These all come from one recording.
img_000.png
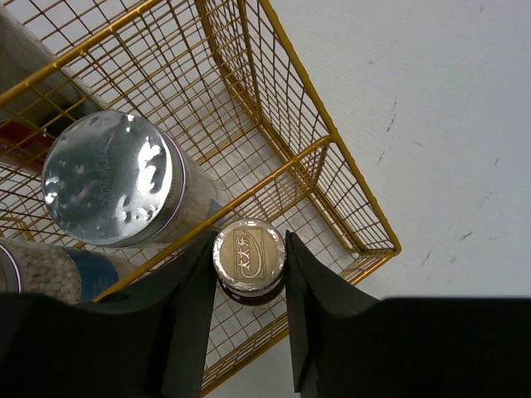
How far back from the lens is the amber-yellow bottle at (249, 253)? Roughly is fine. 0.12 m
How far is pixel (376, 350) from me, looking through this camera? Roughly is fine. 0.04 m
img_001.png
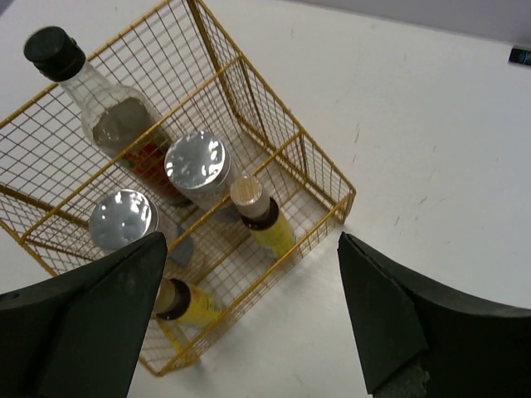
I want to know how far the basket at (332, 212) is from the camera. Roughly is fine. 0.32 m
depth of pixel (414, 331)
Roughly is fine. 0.08 m
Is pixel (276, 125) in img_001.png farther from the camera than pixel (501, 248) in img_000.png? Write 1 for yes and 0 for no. 1
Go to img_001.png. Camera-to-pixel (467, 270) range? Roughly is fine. 0.39 m
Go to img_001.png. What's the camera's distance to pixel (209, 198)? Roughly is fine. 0.30 m
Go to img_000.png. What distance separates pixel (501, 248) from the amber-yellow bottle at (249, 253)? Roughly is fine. 0.29 m
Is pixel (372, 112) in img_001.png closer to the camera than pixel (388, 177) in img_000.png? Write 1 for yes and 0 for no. 0
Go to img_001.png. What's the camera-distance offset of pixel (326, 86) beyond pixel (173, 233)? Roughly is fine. 0.19 m
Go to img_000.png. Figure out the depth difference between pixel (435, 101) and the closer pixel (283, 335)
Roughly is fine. 0.14 m
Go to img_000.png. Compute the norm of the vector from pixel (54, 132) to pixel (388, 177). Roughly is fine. 0.27 m
